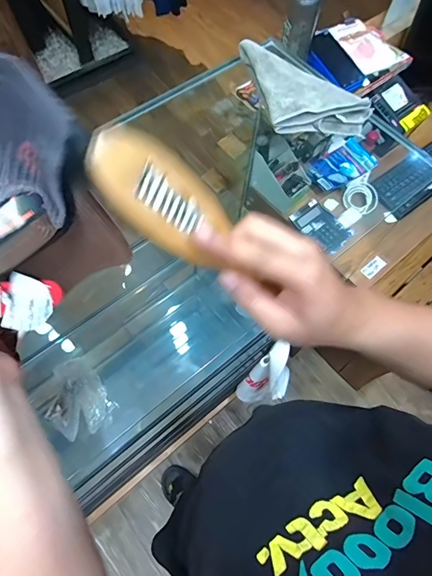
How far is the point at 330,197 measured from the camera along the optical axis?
1.06m

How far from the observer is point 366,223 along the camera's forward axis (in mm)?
1030

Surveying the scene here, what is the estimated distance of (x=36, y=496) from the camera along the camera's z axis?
0.28 metres

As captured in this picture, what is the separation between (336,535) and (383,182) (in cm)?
102.5

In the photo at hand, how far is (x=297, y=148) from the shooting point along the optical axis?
100.1 centimetres

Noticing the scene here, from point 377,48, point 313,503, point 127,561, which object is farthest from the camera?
point 127,561

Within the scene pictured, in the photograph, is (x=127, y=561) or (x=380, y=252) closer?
(x=380, y=252)

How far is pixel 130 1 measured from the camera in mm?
2139

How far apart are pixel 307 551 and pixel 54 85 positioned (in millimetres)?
2797

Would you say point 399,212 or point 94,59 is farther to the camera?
point 94,59

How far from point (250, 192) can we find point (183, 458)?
3.631ft

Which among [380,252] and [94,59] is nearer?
[380,252]

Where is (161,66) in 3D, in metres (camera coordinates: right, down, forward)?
(-0.358, -1.449, 2.382)

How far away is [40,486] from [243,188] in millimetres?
903

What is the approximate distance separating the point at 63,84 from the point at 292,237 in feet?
8.83

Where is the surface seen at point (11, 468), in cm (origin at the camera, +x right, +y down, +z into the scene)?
(-14.7, 13.0, 26.3)

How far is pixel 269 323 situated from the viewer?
31.0cm

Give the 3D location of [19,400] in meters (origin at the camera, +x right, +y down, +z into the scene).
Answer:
(-0.151, 0.086, 0.280)

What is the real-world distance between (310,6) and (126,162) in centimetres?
73.9

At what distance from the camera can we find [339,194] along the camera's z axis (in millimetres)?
1059

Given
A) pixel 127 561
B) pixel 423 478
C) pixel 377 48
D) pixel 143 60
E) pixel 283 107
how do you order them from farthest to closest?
pixel 143 60 > pixel 127 561 > pixel 377 48 > pixel 283 107 > pixel 423 478

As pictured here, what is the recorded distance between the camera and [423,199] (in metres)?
1.09

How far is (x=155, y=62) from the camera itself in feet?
7.77
